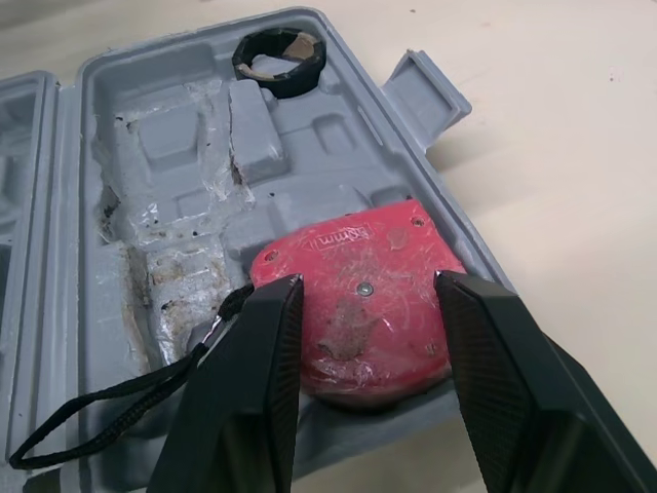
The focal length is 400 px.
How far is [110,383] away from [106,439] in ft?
0.060

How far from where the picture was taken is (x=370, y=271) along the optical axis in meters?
0.112

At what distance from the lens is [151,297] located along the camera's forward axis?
0.453ft

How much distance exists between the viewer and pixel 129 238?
0.495 ft

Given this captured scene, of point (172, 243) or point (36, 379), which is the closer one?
point (36, 379)

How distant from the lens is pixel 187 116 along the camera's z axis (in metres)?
0.200

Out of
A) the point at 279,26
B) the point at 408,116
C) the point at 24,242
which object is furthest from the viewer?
the point at 279,26

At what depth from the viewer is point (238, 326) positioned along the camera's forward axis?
72 millimetres

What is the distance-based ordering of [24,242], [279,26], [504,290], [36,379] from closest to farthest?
1. [504,290]
2. [36,379]
3. [24,242]
4. [279,26]

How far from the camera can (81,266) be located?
5.27 inches

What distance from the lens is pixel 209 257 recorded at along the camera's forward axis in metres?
0.151

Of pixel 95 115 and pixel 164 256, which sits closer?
pixel 164 256

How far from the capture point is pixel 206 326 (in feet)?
0.426

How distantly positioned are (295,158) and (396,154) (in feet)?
0.148

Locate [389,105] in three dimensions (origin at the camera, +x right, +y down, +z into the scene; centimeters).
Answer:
(2.6, -6.2, 17.4)

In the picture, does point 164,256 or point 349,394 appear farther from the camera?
point 164,256

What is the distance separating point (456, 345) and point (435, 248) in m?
0.038

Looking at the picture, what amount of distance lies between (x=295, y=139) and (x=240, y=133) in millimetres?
25

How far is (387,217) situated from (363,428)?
6.1 cm

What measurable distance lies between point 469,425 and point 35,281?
0.137 m

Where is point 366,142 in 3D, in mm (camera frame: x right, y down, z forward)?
(16, -47, 180)

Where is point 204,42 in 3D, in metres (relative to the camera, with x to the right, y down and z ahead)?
(-0.063, -0.103, 0.200)

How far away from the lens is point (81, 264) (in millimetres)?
134
